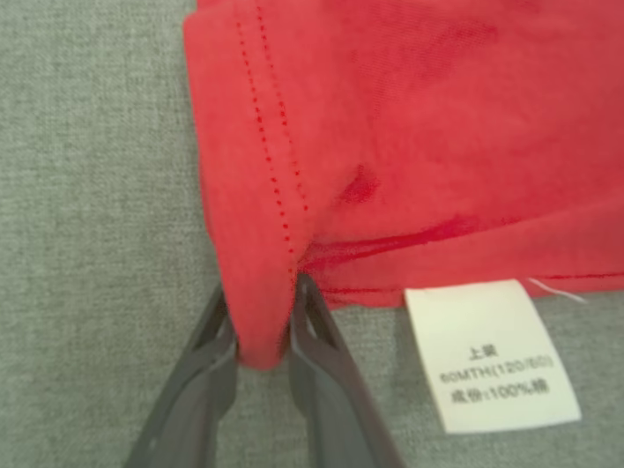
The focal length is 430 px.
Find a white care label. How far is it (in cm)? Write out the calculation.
Location: (494, 355)
Edge pixels: (470, 285), (513, 429)
Span in the image = sqrt((513 - 470)**2 + (429 - 285)**2) = 150 px
Actual span ~ 3.1 cm
Depth = focal length * actual span / span in the image = 430 * 3.1 / 150 = 8.9 cm
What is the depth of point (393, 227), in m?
0.098
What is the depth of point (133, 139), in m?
0.100
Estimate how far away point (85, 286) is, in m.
0.093
